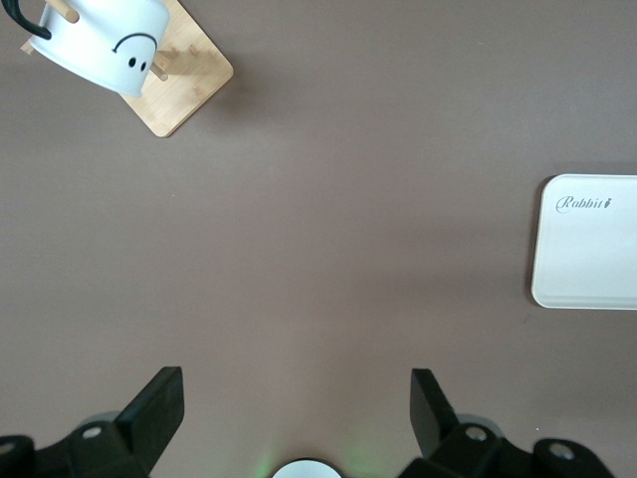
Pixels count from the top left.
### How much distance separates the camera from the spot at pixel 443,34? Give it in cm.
Maybe 58.1 centimeters.

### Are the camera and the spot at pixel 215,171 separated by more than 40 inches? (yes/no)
no

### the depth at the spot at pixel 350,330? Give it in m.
Depth: 0.660 meters.

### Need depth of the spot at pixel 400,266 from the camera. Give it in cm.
64.0 centimeters, roughly.

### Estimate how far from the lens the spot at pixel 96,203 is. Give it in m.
That's 0.630 meters.

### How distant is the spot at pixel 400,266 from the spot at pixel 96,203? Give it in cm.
That's roughly 51.3 centimeters.

